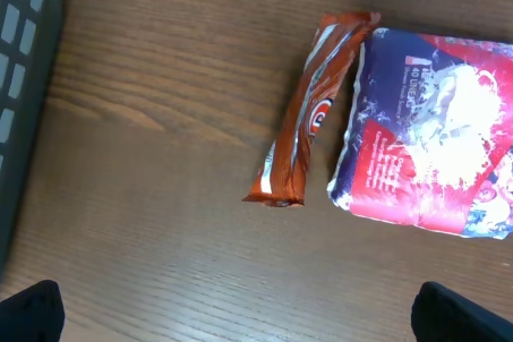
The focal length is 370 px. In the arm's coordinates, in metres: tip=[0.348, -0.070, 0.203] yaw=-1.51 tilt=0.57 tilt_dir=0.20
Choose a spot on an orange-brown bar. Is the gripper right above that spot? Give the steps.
Orange-brown bar: at (276, 189)
Where the gripper would land: (256, 241)
Error right in the image ≈ 0.017 m
Error up in the image ≈ 0.041 m
Image right, in the arm's axes = (cos(yaw), sin(yaw)) = (cos(-1.51), sin(-1.51)) = (0.061, -0.998)
Image up, in the arm's axes = (-sin(yaw), cos(yaw)) = (0.998, 0.061)
Move = error right × image right + error up × image up = 0.017 × (0.061, -0.998) + 0.041 × (0.998, 0.061) = (0.042, -0.014) m
New position = tip + move = (0.348, -0.070) + (0.042, -0.014) = (0.390, -0.084) m
Distance to move = √(0.042² + (-0.014)²) = 0.044 m
Lined up (within 0.02 m)? 0.044 ≥ 0.02, so no
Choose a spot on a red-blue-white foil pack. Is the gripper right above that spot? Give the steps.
Red-blue-white foil pack: at (435, 172)
Where the gripper would land: (256, 241)
Error right in the image ≈ 0.119 m
Error up in the image ≈ 0.050 m
Image right, in the arm's axes = (cos(yaw), sin(yaw)) = (cos(-1.51), sin(-1.51)) = (0.061, -0.998)
Image up, in the arm's axes = (-sin(yaw), cos(yaw)) = (0.998, 0.061)
Move = error right × image right + error up × image up = 0.119 × (0.061, -0.998) + 0.050 × (0.998, 0.061) = (0.057, -0.116) m
New position = tip + move = (0.348, -0.070) + (0.057, -0.116) = (0.405, -0.186) m
Distance to move = √(0.057² + (-0.116)²) = 0.129 m
Lined up (within 0.02 m)? 0.129 ≥ 0.02, so no
